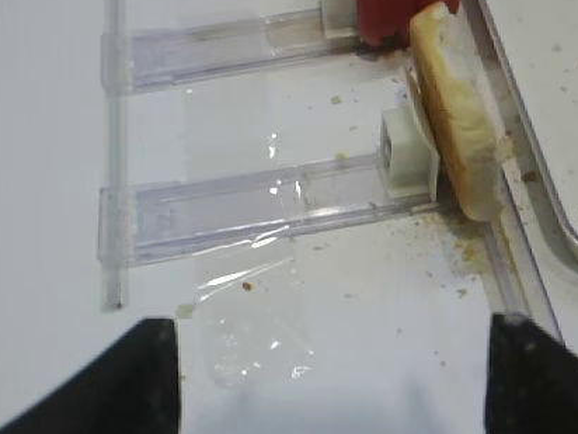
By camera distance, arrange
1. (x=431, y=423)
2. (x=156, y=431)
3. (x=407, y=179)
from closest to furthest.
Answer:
(x=156, y=431) → (x=431, y=423) → (x=407, y=179)

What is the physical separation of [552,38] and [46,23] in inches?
11.02

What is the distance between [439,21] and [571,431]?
0.197 m

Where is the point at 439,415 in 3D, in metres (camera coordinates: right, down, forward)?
(0.059, 0.077, 0.268)

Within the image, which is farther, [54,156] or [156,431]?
[54,156]

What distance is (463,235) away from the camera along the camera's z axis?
30.6 centimetres

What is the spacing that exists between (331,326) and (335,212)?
55 mm

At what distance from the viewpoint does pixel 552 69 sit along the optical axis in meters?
0.342

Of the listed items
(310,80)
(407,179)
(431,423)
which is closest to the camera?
(431,423)

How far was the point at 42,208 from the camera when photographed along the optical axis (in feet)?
1.108

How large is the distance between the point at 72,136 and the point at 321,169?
0.130 meters

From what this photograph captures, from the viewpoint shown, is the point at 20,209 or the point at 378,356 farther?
the point at 20,209

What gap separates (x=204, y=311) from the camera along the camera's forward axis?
0.302 m

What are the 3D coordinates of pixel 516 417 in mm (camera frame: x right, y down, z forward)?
(34, 30, 102)

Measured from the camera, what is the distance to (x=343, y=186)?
0.325m

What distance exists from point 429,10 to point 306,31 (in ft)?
0.416

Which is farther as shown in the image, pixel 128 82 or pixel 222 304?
pixel 128 82

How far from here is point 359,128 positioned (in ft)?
1.120

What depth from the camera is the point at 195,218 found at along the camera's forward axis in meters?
0.325

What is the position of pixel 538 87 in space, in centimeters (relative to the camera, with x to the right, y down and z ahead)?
(12.5, -6.5, 33.8)

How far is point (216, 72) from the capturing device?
370 mm

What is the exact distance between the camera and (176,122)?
355mm

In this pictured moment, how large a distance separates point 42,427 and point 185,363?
21.1 cm
